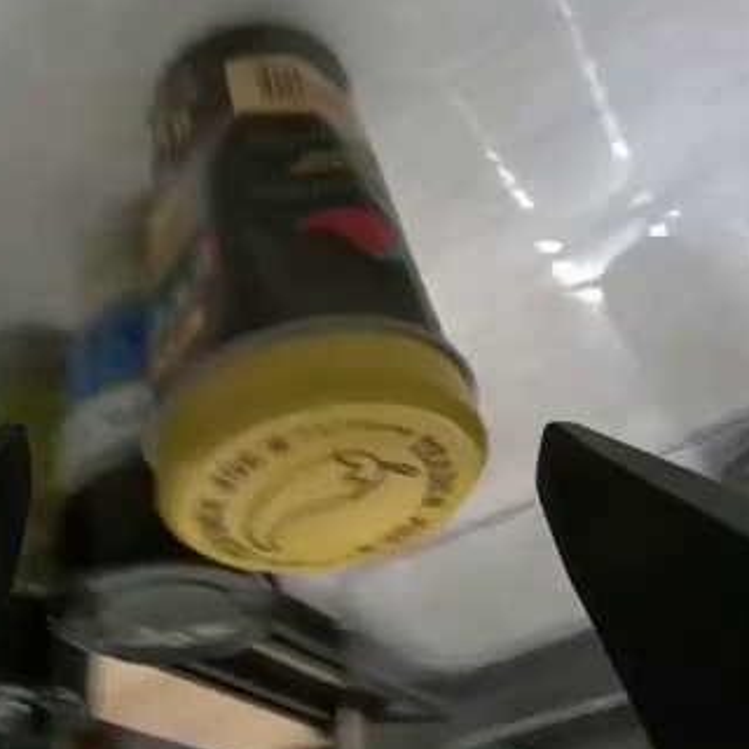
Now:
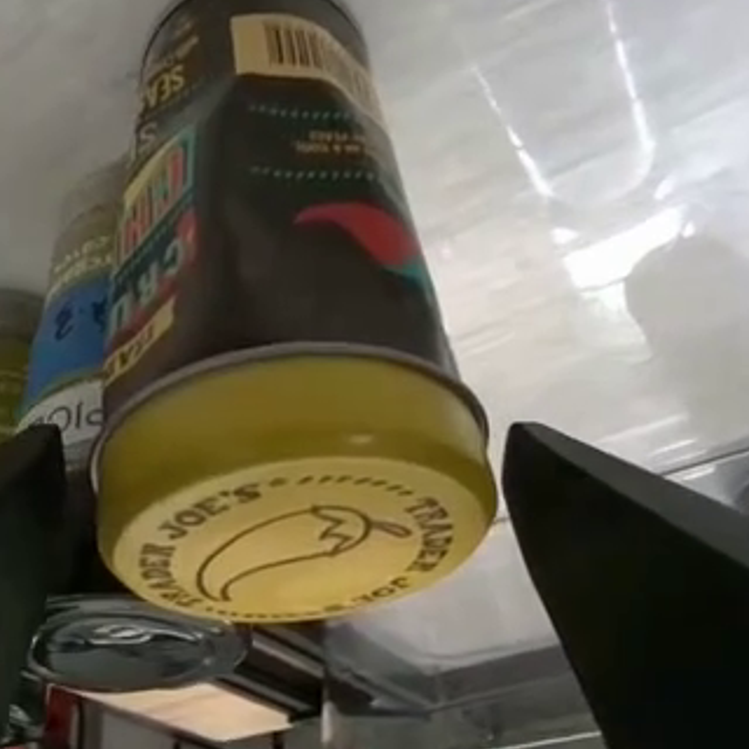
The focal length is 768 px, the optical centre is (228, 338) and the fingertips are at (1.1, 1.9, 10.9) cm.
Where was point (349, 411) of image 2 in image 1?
[353, 368]
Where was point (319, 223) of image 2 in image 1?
[318, 227]
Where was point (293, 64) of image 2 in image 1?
[282, 98]
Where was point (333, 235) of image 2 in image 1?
[330, 235]
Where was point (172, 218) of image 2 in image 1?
[193, 236]
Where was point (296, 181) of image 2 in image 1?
[294, 195]
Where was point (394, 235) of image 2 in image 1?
[381, 230]
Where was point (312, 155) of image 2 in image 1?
[305, 173]
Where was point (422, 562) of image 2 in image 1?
[431, 498]
